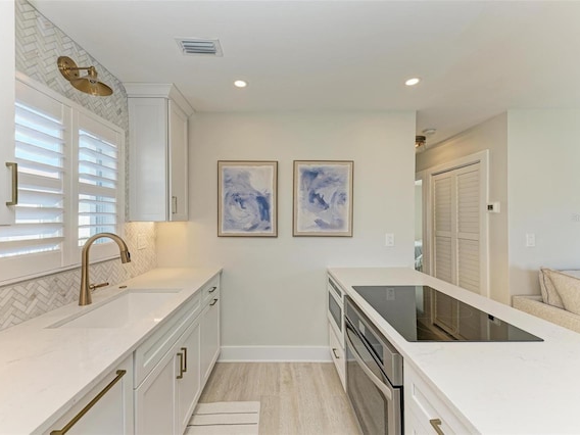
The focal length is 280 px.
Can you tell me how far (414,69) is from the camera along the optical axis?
1987 mm

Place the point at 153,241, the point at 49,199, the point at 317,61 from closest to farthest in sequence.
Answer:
the point at 49,199 < the point at 317,61 < the point at 153,241

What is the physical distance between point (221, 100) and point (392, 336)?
2219 millimetres

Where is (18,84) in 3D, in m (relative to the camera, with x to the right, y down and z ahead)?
(-1.24, -0.61, 1.25)

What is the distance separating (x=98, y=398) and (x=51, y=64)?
1.66 metres

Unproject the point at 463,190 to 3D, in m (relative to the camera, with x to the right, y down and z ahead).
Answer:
(2.08, -0.33, 3.48)

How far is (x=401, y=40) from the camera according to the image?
1647 millimetres

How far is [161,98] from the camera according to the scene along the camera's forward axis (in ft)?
7.33

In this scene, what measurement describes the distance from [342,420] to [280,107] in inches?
101

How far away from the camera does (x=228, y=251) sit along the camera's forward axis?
275 centimetres

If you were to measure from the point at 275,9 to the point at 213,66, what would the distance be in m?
0.68

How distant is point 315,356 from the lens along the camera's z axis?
108 inches

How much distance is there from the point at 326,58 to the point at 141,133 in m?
1.55

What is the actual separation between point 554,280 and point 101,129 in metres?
3.66

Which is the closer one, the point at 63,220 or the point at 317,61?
the point at 63,220

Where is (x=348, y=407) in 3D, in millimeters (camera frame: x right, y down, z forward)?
(428, 1401, 2094)

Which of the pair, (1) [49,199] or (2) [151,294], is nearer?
(1) [49,199]

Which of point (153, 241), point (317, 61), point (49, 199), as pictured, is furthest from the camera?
point (153, 241)

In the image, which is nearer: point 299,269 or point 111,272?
point 111,272

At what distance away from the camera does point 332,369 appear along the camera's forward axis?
260 cm

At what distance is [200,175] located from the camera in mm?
2736

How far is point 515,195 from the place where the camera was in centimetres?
279

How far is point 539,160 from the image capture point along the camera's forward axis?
2.80 m
